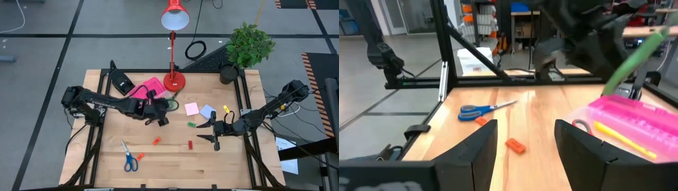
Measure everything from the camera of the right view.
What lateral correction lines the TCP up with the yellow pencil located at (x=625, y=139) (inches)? Right: 9.7 in.
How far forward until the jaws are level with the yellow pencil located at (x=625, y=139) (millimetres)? 221 mm.
